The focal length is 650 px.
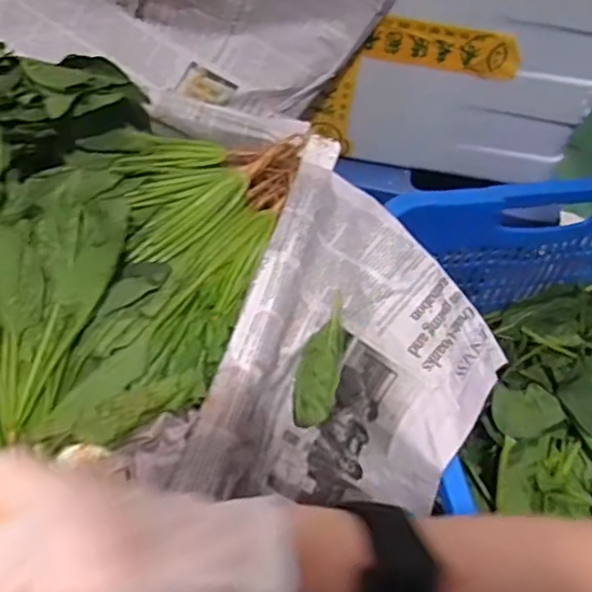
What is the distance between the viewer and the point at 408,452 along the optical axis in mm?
530

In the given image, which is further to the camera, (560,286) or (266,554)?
(560,286)

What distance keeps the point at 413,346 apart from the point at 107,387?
10.08 inches

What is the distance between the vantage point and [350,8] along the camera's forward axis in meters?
0.660

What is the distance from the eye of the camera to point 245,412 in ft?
1.660

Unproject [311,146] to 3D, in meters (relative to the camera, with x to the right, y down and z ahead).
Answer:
(0.016, -0.155, 0.649)

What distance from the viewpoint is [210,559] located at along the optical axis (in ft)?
0.749

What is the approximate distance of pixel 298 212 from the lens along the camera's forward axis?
0.596 metres

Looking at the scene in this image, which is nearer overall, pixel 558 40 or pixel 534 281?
pixel 558 40

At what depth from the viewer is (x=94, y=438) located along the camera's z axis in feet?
1.561

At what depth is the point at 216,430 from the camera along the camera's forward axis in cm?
49.0

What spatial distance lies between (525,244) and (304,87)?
1.009ft

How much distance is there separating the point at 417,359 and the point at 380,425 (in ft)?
0.201

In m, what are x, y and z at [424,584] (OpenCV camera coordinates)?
(0.048, 0.105, 0.260)

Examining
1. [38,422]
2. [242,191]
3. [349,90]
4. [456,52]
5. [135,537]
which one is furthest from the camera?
[349,90]

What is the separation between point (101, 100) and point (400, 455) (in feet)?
1.346

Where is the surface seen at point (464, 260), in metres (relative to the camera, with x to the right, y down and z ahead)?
(0.193, -0.043, 0.745)

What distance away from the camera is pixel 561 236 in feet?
2.425

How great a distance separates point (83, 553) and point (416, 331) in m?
0.387

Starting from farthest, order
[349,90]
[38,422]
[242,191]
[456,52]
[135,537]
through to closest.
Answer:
[349,90]
[456,52]
[242,191]
[38,422]
[135,537]

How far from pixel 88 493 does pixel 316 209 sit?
0.413 metres

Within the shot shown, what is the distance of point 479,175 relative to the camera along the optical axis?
2.802 ft

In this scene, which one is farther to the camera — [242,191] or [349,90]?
[349,90]
